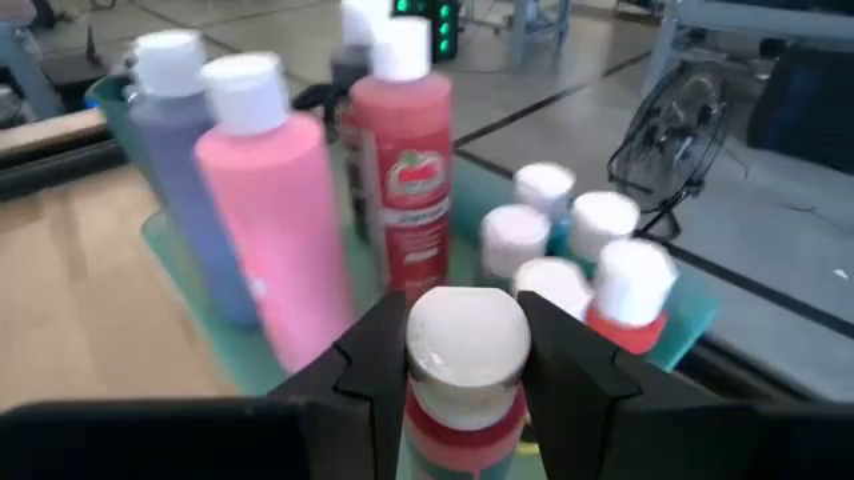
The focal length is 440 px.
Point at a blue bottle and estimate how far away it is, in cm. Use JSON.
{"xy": [170, 115], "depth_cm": 18.8}
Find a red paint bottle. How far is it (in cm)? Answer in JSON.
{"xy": [635, 271], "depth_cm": 15.6}
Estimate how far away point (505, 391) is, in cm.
9.0
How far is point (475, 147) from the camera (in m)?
2.232
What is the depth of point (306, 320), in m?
0.208
